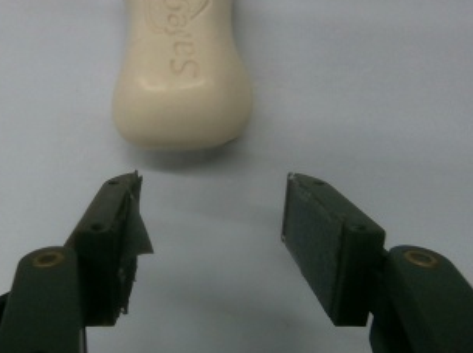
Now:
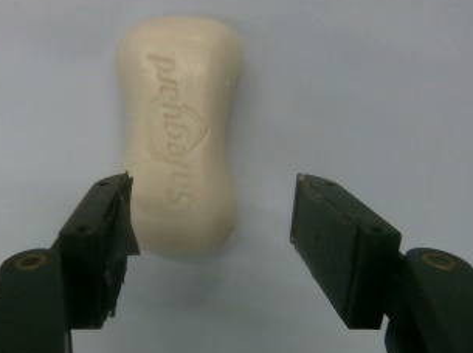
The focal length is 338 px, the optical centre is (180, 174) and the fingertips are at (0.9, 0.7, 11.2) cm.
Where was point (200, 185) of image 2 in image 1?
[206, 53]
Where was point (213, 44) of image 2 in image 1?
out of view
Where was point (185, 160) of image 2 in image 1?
[187, 29]
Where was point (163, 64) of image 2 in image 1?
out of view
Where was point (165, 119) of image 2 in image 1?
out of view
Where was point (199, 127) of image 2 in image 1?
out of view
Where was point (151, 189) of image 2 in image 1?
[152, 62]
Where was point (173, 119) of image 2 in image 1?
out of view
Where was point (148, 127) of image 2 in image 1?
[146, 4]
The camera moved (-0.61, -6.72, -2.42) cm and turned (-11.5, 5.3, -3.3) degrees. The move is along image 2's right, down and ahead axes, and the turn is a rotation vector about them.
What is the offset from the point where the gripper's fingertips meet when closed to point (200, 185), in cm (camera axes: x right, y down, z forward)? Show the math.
Match in image 1: (206, 53)
Lens distortion: small
Corrected for the turn = (206, 53) rotated by (11.5, -5.3, 3.3) degrees = (185, -29)
Disparity in y = -29 - 185 = -214 px
Pixels from centre = -29 - 174 = -203 px
Depth = (focal length * move down - pixels from centre * move ahead) / disparity = (338 * (-6.72) - (-203) * (-2.42)) / (-214) = (-2271.36 - 491.26) / (-214) = -2762.62 / (-214) = 12.9 cm
Right of the camera = (x - centre x) * depth / focal length = (200 - 180) * 12.9 / 338 = 0.8 cm
Down from the camera = (y - centre y) * depth / focal length = (185 - 174) * 12.9 / 338 = 0.4 cm
From the fingertips = (right, down, depth) - fingertips = (0.8, 0.4, 12.9) - (0.9, 0.7, 11.2) = (-0.1, -0.3, 1.7) cm
Between the fingers? no
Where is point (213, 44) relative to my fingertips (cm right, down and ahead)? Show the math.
Match in image 1: out of view, so can't triangulate
Depth by eye: about 12.6 cm
Right of the camera = (x - centre x) * depth / focal length = (213 - 180) * 12.6 / 338 = 1.2 cm
Down from the camera = (y - centre y) * depth / focal length = (44 - 174) * 12.6 / 338 = -4.8 cm
From the fingertips = (right, down, depth) - fingertips = (1.2, -4.8, 12.6) - (0.9, 0.7, 11.2) = (0.3, -5.5, 1.4) cm
Between the fingers? no
